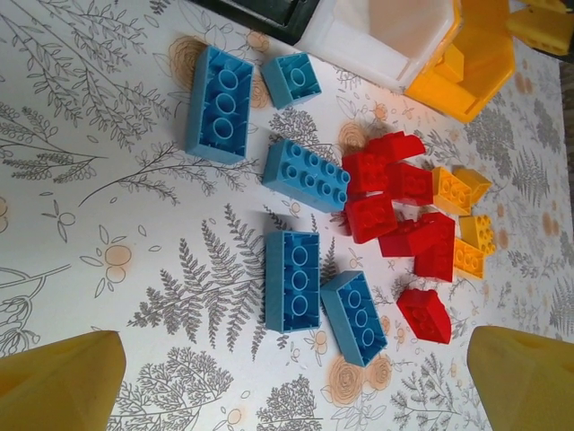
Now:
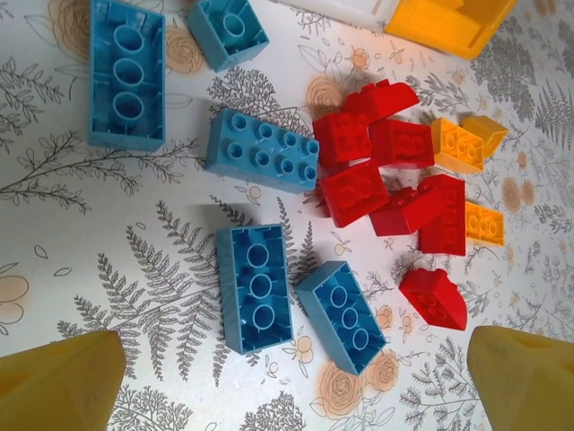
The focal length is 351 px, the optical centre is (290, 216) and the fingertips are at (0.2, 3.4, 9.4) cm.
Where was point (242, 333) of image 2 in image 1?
[284, 315]
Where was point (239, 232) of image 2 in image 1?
[289, 235]
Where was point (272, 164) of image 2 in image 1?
[315, 186]
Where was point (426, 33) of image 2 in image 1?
[434, 99]
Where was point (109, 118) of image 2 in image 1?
[203, 135]
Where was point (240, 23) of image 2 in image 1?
[302, 76]
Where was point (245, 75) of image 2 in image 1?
[296, 115]
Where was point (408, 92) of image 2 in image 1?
[418, 143]
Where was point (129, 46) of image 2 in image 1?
[227, 84]
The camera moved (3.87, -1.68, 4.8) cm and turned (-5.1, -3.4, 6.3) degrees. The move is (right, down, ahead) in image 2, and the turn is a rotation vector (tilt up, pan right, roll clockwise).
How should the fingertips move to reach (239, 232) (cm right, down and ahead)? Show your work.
In image 1: (289, 235)
Lens distortion: small
Without the rotation = (289, 235) rotated by (5.1, 3.4, -6.3) degrees = (310, 203)
Shift in x = 310 - 239 = 71 px
Pixels from centre = 310 - 290 = 20 px
Depth = (focal length * move right - pixels from centre * move ahead) / shift = (351 * 3.87 - 20 * 4.8) / 71 = (1358.37 - 96) / 71 = 1262.37 / 71 = 17.8 cm
Right of the camera = (x - centre x) * depth / focal length = (239 - 290) * 17.8 / 351 = -2.6 cm
Down from the camera = (y - centre y) * depth / focal length = (232 - 216) * 17.8 / 351 = 0.8 cm
From the fingertips = (right, down, depth) - fingertips = (-2.6, 0.8, 17.8) - (0.2, 3.4, 9.4) = (-2.8, -2.6, 8.4) cm
Between the fingers? no
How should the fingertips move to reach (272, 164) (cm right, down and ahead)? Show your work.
In image 1: (315, 186)
Lens distortion: small
Without the rotation = (315, 186) rotated by (5.1, 3.4, -6.3) degrees = (331, 150)
Shift in x = 331 - 272 = 59 px
Pixels from centre = 331 - 290 = 41 px
Depth = (focal length * move right - pixels from centre * move ahead) / shift = (351 * 3.87 - 41 * 4.8) / 59 = (1358.37 - 196.8) / 59 = 1161.57 / 59 = 19.7 cm
Right of the camera = (x - centre x) * depth / focal length = (272 - 290) * 19.7 / 351 = -1.0 cm
Down from the camera = (y - centre y) * depth / focal length = (164 - 216) * 19.7 / 351 = -2.9 cm
From the fingertips = (right, down, depth) - fingertips = (-1.0, -2.9, 19.7) - (0.2, 3.4, 9.4) = (-1.2, -6.3, 10.3) cm
Between the fingers? no
